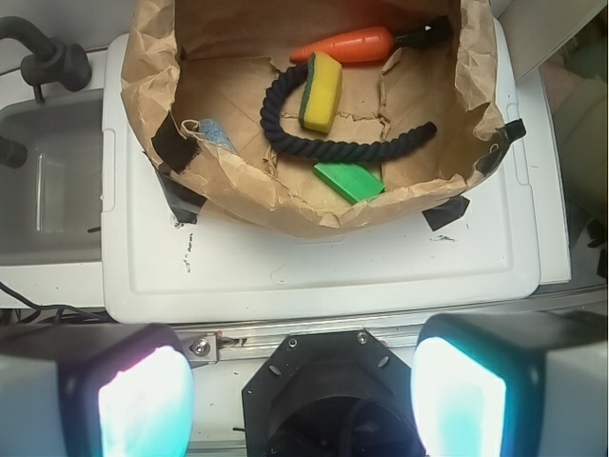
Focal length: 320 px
**Question:** How much distance separates the camera from the point at column 404, row 148? Use a full sentence.
**Answer:** The distance from the camera to the point at column 404, row 148 is 27.8 cm.

**Question:** How far is the bag at column 286, row 206 from where the picture was taken? Use a full sentence.
**Answer:** Looking through the camera, the bag at column 286, row 206 is about 16.5 cm away.

**Question:** the camera and the point at column 84, row 64 more than 21 cm apart?
**Answer:** Yes.

